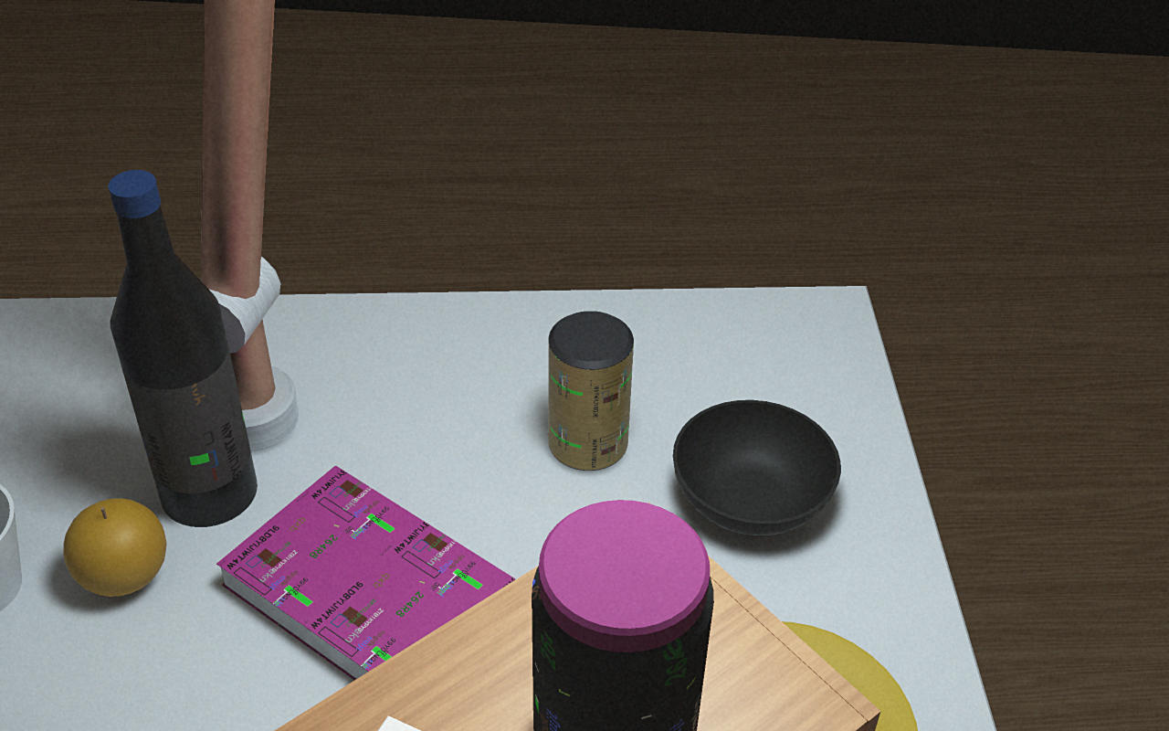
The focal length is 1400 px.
> How far is the jar at 620,621 located from the surface at 1087,262?
2388 millimetres.
> Which object, the bottle at 177,368 or the jar at 620,621, has more distance to the camera?
The bottle.
> Please tell me the depth of the can at 589,389 as seen from the camera.
1073 millimetres.
> Let me know the depth of the surface at 1087,262.
2712 millimetres.
